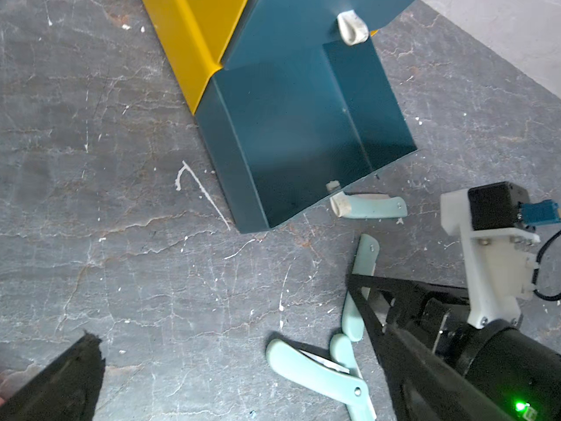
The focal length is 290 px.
**Give me the depth of the spot at (520, 232). Use centimetres. Answer in JSON.**
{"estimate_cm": 20.9}

**Find the depth of the spot at (418, 102). Use centimetres. Answer in JSON.**
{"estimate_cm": 41.7}

**Please tell me the depth of the spot at (372, 7) as seen from the camera. Use centimetres. Answer in JSON.**
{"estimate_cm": 21.6}

**Checking: how far is the spot at (205, 360) from my camera right now? Use centimetres. Answer in JSON.**
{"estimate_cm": 23.1}

**Next: the spot at (458, 395) or the spot at (55, 170), which is closer to the camera? Answer in JSON.**
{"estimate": "spot at (458, 395)"}

